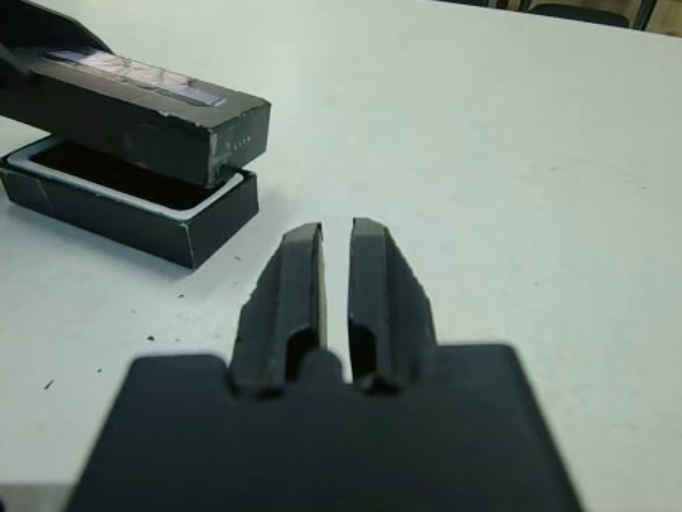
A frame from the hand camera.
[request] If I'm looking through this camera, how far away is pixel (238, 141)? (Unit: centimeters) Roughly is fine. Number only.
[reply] 19
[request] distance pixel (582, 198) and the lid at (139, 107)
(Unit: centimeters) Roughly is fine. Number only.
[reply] 21
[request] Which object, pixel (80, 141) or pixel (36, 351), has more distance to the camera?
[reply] pixel (80, 141)
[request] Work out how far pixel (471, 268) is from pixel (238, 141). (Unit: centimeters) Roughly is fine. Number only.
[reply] 11
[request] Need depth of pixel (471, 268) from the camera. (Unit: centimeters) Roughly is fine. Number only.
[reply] 18
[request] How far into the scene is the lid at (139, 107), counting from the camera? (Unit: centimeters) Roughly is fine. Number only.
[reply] 17
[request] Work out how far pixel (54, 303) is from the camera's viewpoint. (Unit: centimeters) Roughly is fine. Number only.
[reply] 16
